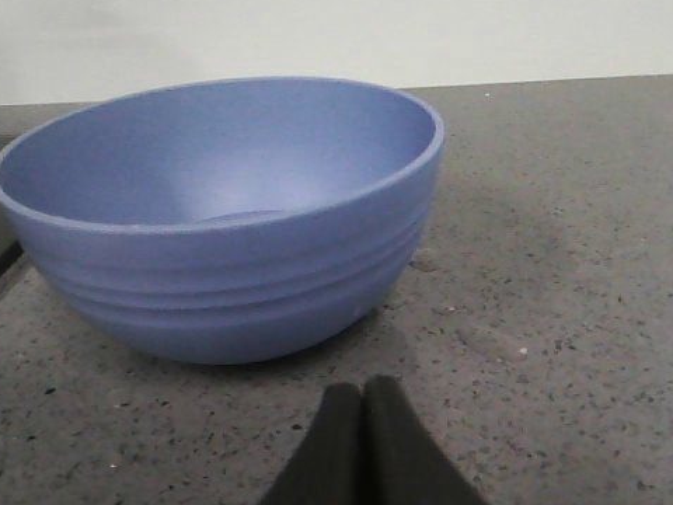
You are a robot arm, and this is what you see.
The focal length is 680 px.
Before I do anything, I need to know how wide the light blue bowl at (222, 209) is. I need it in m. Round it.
Approx. 0.12 meters.

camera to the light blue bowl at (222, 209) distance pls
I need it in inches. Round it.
Approx. 12 inches.

